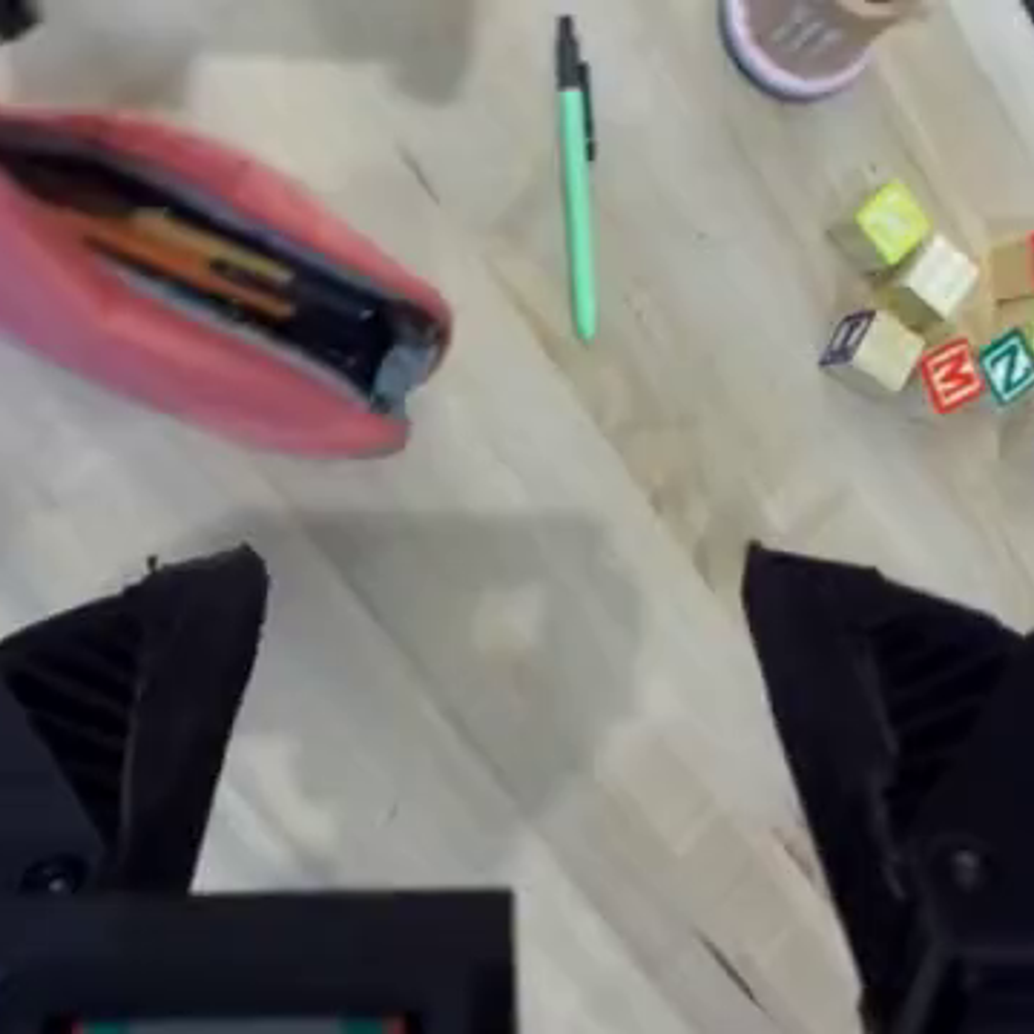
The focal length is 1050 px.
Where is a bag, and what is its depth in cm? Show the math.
Position in the image: (113, 274)
Opposite edges: (81, 375), (183, 131)
Size in the image = √((183 − 81)² + (375 − 131)²) = 264 px
Physical size ≈ 10.0 cm
Distance from the camera = focal length × physical size / size in the image = 1050 × 10.0 / 264 = 39.8 cm
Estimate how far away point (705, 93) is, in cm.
50.1
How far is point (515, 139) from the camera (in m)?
0.480
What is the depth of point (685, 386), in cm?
50.3
